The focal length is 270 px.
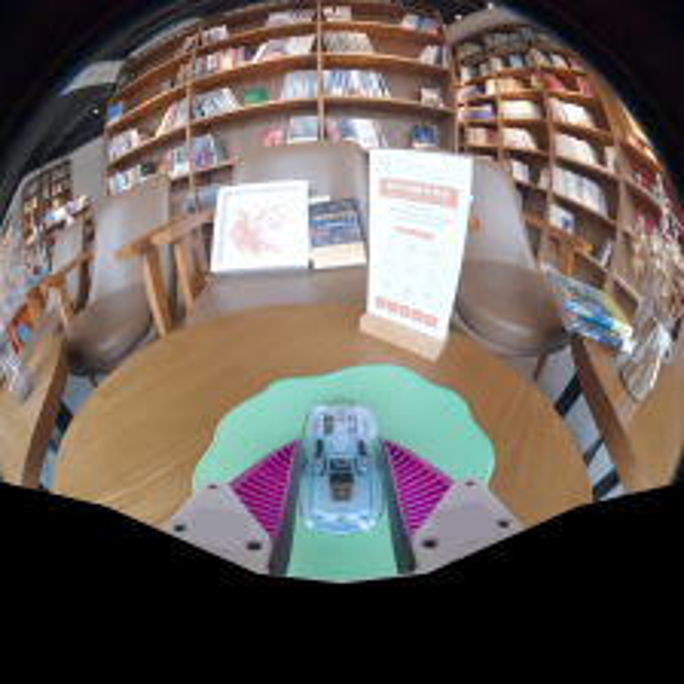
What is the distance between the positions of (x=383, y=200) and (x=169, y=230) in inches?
21.43

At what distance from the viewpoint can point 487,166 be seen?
0.760 m

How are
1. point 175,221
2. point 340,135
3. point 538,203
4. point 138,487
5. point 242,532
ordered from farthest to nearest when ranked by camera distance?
point 538,203, point 340,135, point 175,221, point 138,487, point 242,532

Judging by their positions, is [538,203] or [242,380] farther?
[538,203]

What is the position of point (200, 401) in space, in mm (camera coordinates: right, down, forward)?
(-149, 63, 247)

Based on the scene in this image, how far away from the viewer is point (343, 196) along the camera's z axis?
770 millimetres

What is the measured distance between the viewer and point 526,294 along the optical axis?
2.156 feet

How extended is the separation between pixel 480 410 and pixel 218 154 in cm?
196.0

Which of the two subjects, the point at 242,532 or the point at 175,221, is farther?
the point at 175,221

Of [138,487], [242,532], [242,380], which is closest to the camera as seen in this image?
[242,532]

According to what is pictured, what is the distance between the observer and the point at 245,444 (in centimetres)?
21.1

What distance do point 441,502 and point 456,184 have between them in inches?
9.31

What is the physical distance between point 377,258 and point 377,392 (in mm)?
148

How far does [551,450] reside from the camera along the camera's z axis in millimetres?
185

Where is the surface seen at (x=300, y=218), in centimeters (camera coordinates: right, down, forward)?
(-12.5, -37.0, 74.2)

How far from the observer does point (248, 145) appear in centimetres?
144.6

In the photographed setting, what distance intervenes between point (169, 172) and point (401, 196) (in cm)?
202.9

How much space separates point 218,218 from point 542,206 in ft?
9.098

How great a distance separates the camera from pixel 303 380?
0.896 ft

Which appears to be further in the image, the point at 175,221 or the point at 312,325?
the point at 175,221

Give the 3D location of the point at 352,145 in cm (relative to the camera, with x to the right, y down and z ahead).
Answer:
(3.5, -66.7, 72.9)

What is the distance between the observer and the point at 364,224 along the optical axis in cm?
76.9

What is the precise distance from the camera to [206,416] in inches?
9.16
